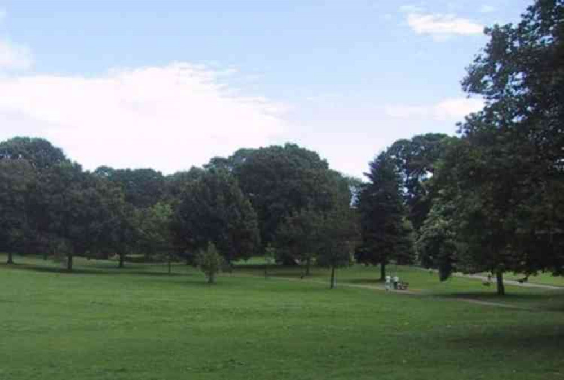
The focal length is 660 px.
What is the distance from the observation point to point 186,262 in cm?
6538

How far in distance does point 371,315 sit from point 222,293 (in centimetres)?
1616

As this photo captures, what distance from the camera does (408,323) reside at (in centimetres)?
2373

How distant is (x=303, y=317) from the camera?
26.4m

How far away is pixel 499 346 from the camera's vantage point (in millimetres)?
17000

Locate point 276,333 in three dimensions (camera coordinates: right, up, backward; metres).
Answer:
(-0.18, -4.35, -20.06)

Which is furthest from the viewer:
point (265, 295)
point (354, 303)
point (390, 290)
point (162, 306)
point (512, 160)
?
point (390, 290)

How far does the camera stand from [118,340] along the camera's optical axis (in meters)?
18.0

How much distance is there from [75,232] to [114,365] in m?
57.0

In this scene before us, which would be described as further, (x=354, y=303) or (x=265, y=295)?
(x=265, y=295)

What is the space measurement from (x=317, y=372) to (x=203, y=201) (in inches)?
2062

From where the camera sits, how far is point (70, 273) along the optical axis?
6234cm

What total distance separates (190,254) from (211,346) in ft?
156

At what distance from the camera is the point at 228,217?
6406 cm

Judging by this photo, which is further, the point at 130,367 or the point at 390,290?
the point at 390,290

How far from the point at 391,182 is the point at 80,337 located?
50525 millimetres

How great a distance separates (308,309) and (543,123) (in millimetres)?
16267

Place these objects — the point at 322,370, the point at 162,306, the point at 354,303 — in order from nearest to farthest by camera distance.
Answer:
the point at 322,370
the point at 162,306
the point at 354,303

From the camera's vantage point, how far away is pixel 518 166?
54.8 ft

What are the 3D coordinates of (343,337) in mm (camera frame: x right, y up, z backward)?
(1766, -4249, -19062)

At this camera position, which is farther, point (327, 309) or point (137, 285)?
point (137, 285)

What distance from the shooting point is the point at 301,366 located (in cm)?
1359

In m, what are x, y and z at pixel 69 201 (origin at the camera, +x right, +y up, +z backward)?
(-22.51, -1.20, -70.00)
